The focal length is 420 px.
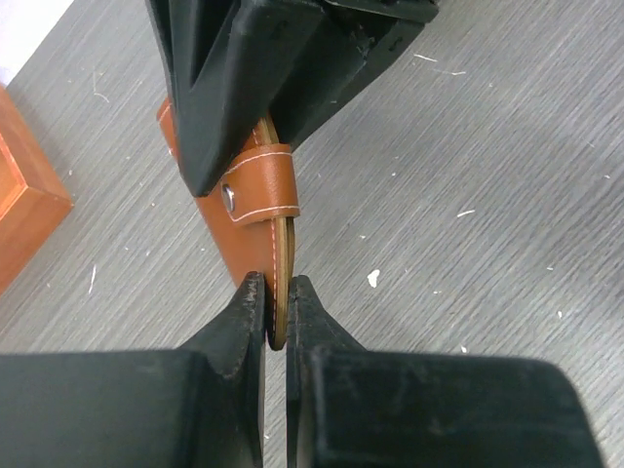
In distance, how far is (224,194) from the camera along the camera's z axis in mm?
138

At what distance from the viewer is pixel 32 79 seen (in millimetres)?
474

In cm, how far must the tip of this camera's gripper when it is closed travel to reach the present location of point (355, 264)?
12.2

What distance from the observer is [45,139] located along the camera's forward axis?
429mm

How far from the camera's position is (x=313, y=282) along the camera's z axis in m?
0.271

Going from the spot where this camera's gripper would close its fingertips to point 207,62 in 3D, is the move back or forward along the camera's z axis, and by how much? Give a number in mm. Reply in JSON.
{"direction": "back", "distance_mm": 33}

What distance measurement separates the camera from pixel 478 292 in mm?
235

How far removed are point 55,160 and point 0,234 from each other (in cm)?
10.1

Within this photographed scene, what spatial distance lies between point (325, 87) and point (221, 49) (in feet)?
0.126

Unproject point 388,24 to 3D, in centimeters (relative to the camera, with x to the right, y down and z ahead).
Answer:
(2.2, -6.0, 12.4)

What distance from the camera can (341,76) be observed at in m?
0.133

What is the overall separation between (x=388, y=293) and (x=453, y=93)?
13.4 centimetres

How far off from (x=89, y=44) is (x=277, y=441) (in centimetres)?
45.1

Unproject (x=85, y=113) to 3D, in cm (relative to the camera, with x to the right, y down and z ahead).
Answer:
(-23.3, -12.4, 41.5)

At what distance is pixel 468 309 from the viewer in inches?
9.20

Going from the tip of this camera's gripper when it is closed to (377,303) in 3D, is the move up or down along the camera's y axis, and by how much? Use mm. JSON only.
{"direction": "down", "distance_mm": 22}

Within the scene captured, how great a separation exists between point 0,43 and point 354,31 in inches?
21.73

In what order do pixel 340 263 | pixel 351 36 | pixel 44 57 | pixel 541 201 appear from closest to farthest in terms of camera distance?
pixel 351 36 < pixel 541 201 < pixel 340 263 < pixel 44 57

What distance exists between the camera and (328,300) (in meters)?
0.264

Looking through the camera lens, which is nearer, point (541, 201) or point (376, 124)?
point (541, 201)

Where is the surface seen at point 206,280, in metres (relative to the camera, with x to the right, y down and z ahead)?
(-0.077, 0.034, 0.302)

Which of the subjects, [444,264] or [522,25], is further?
[522,25]

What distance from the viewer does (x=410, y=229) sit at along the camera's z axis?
25.8 cm

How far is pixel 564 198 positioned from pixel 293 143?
162 mm

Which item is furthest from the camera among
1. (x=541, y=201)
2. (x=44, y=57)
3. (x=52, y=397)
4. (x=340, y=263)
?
(x=44, y=57)

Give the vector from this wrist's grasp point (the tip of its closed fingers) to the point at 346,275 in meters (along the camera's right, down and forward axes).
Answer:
(0.034, 0.007, 0.116)

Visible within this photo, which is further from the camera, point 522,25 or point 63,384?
point 522,25
